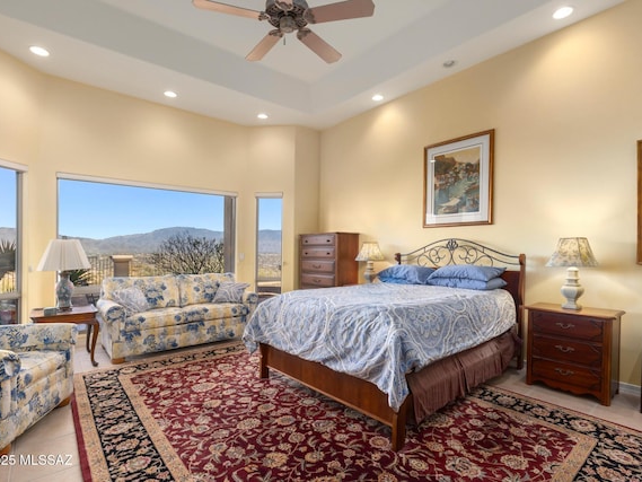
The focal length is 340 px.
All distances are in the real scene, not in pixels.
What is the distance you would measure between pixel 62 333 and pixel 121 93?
3.92 m

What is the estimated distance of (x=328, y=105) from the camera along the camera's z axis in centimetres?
557

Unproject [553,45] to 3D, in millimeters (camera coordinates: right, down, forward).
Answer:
(2485, -2084, 3537)

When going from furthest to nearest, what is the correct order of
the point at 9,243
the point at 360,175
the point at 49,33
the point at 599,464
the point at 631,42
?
the point at 360,175, the point at 9,243, the point at 49,33, the point at 631,42, the point at 599,464

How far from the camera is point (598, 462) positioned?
79.6 inches

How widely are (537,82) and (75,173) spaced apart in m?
6.06

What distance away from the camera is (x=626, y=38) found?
3.06 m

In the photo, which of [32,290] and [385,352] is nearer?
[385,352]

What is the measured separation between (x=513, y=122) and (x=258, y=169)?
4.30 m

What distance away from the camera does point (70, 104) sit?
193 inches

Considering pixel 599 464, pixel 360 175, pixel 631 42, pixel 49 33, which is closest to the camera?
pixel 599 464

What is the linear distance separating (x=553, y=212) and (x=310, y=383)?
303 cm

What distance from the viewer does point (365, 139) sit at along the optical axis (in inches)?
227

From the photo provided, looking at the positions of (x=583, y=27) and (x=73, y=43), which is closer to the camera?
(x=583, y=27)

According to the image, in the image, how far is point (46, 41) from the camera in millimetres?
3915

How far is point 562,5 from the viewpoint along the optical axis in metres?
3.13

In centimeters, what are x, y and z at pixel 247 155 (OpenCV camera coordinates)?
(-138, -163, 655)

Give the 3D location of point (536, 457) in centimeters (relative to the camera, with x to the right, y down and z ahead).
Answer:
(135, 136, 208)

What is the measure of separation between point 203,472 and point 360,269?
411cm

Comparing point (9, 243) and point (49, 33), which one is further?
point (9, 243)

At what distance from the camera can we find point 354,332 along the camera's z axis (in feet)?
8.02

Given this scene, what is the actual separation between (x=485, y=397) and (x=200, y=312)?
3.37 metres

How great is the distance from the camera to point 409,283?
422 centimetres
